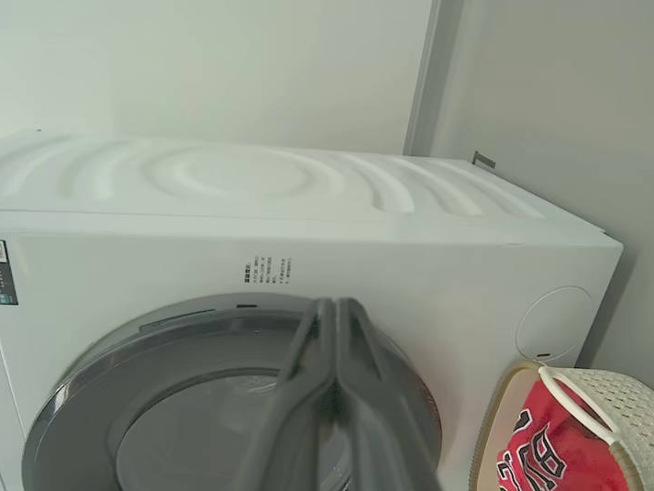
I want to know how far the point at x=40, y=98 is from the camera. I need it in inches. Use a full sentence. The estimated depth of the point at x=40, y=98 from the camera is 29.4 inches.
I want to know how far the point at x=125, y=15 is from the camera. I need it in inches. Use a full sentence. The estimated depth of the point at x=125, y=15 from the camera is 28.6 inches.
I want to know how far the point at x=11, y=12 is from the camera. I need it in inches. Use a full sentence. The estimated depth of the point at x=11, y=12 from the camera is 27.5 inches.
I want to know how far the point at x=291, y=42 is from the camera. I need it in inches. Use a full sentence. The estimated depth of the point at x=291, y=42 from the camera is 31.3 inches.
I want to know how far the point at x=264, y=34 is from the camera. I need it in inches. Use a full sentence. The estimated depth of the point at x=264, y=34 from the camera is 30.9 inches.
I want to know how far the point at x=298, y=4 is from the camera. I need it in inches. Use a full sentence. The estimated depth of the point at x=298, y=4 from the camera is 30.7 inches.
